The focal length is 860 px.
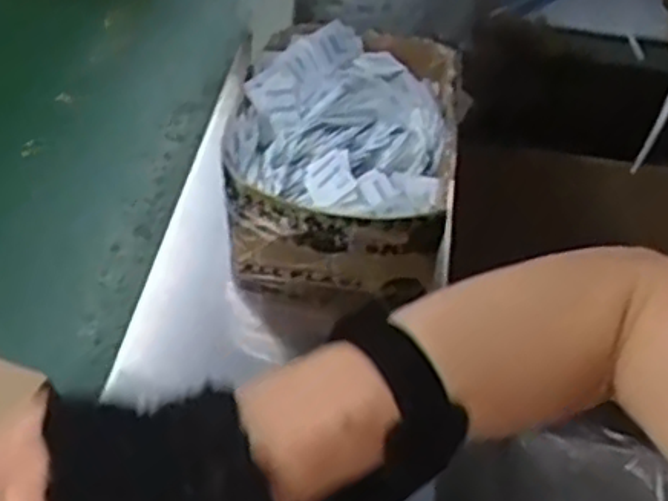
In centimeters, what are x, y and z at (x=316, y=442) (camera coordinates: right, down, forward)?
(-0.6, 6.8, 30.3)

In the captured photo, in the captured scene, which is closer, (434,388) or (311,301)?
(434,388)

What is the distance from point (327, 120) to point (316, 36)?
0.254 ft

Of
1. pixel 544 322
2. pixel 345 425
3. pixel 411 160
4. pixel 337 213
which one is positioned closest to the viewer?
pixel 345 425

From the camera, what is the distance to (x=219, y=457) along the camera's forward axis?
28.6 centimetres

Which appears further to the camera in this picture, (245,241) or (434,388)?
(245,241)

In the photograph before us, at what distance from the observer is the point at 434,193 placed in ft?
2.11

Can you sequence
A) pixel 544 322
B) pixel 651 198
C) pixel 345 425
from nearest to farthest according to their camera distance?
1. pixel 345 425
2. pixel 544 322
3. pixel 651 198

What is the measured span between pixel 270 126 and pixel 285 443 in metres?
0.44

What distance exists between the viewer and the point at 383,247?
62.8cm

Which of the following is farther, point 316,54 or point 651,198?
point 651,198

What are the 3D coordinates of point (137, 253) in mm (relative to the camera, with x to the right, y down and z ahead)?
(-169, 3, 730)

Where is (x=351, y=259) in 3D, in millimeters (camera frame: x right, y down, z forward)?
(13, 7, 642)

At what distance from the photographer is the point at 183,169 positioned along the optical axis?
0.78 meters

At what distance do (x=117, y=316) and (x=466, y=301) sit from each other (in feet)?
1.31

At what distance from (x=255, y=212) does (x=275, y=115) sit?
118mm

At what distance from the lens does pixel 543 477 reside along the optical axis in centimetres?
73.9

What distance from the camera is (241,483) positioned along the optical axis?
0.28m

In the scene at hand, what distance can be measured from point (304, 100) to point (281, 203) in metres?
0.14

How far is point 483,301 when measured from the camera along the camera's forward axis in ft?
1.18

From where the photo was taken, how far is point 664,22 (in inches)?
35.88

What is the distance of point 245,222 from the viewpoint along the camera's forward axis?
63.8cm

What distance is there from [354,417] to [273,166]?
375mm
